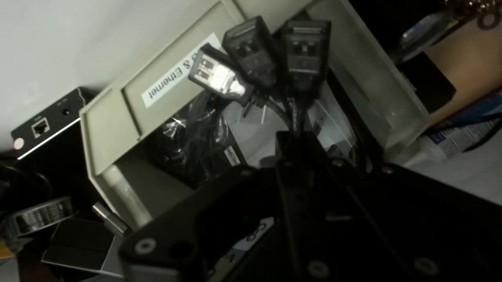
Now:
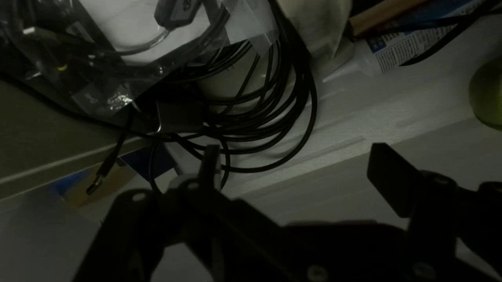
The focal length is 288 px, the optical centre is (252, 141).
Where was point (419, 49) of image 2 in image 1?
[475, 138]
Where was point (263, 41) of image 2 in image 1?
[346, 145]
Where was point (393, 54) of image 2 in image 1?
[454, 144]
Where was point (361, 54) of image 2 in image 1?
[426, 146]
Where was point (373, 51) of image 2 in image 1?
[436, 143]
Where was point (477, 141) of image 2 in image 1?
out of view
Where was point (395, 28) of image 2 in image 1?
[449, 126]
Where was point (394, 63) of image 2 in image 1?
[457, 150]
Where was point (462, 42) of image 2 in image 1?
out of view
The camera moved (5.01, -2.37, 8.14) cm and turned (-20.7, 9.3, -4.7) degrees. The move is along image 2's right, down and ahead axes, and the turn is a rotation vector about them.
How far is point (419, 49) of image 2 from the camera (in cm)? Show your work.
In image 1: (475, 138)
Lens distortion: small
With the camera's turn undone = (475, 138) rotated by (20.7, -9.3, 4.7) degrees = (421, 51)
Disparity in x = 421 - 419 = 2 px, too small to triangulate
Estimated depth ≈ 25.2 cm
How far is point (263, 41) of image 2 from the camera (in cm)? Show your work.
In image 1: (346, 145)
Lens distortion: small
With the camera's turn undone = (346, 145) rotated by (20.7, -9.3, 4.7) degrees = (304, 45)
Disparity in x = 304 - 263 = 41 px
Pixels from centre = 304 - 252 = 52 px
Depth = (focal length × move right - pixels from centre × move ahead) / disparity = (288 × 5.01 - 52 × 8.14) / 41 = (1442.88 - 423.28) / 41 = 1019.6 / 41 = 24.9 cm
